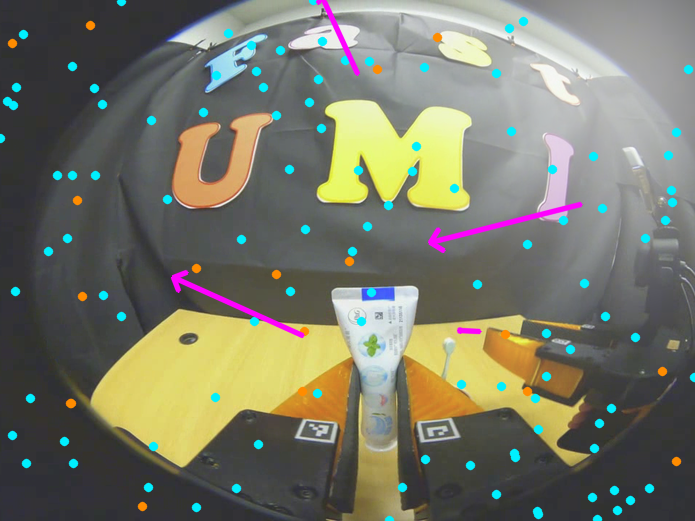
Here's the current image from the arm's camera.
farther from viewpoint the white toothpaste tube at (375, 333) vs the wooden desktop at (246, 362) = the wooden desktop
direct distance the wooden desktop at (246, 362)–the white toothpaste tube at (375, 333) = 42.9cm
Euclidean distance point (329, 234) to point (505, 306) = 57.1cm
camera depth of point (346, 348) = 49.3cm
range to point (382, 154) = 46.3cm
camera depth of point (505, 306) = 57.5cm
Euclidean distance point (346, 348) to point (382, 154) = 50.2cm
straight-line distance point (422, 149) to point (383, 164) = 10.2cm
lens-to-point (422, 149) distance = 45.4cm
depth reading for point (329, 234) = 51.3cm
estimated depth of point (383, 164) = 46.9cm
